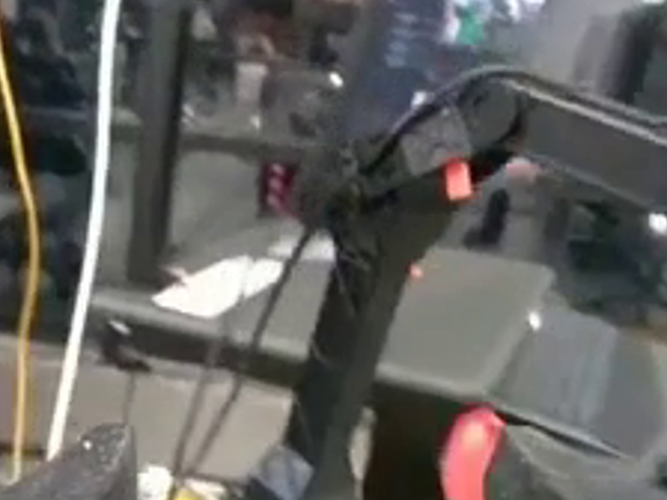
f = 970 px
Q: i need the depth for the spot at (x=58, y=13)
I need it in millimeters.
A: 3440 mm
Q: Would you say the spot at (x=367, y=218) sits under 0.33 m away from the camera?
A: no
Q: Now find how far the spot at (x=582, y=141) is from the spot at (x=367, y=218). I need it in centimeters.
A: 14.3 cm
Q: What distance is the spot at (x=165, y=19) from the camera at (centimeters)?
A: 105.1 cm
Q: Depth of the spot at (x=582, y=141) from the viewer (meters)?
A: 0.526 m
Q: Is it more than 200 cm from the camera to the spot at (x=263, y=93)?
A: yes
